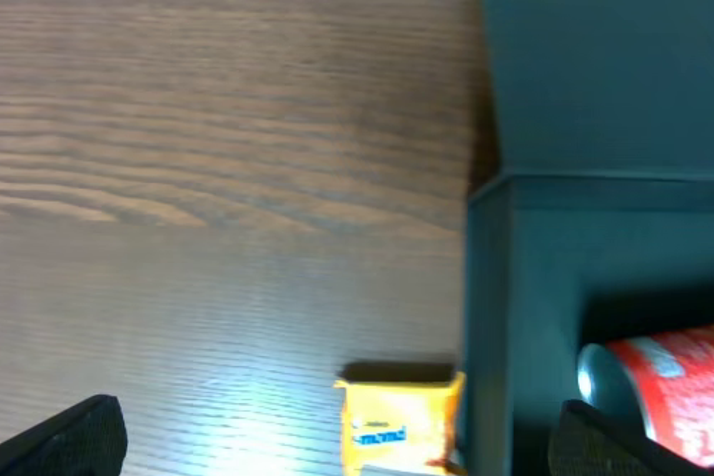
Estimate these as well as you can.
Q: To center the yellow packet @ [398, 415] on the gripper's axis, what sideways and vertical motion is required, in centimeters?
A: Go 3.7 centimeters to the right and 12.2 centimeters down.
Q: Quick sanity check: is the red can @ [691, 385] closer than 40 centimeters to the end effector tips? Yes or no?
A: yes
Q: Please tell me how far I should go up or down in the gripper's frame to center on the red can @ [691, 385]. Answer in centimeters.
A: In the gripper's frame, the vertical correction needed to align with the red can @ [691, 385] is 7.3 centimeters down.
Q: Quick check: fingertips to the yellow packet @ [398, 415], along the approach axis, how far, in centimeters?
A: Something like 12.5 centimeters.
